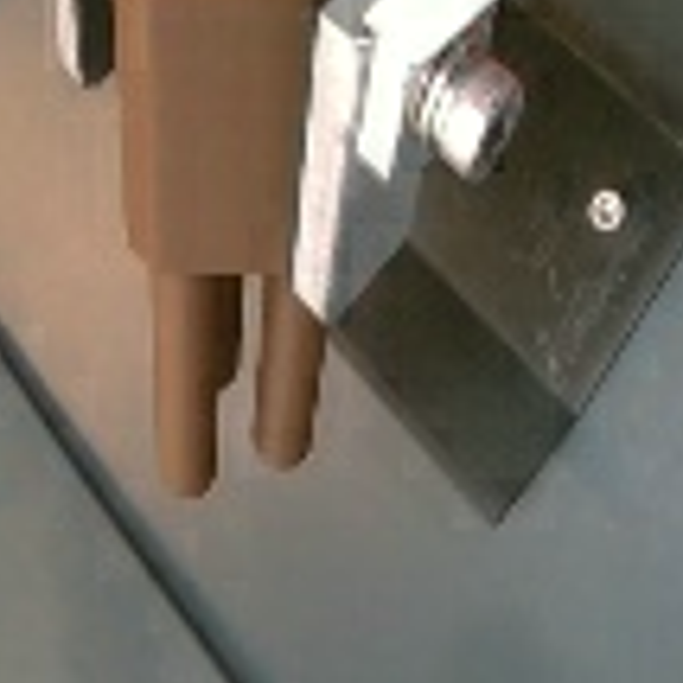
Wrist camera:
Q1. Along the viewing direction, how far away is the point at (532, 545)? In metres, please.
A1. About 0.349 metres.

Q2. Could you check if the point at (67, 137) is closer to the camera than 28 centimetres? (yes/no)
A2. No.

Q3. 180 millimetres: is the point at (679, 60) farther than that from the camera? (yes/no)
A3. Yes.

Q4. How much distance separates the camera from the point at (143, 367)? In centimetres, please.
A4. Somewhere near 41.1 centimetres.

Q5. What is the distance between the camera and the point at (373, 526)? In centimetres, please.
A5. Somewhere near 37.3 centimetres.

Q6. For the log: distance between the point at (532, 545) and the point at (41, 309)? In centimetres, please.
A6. Roughly 22.3 centimetres.

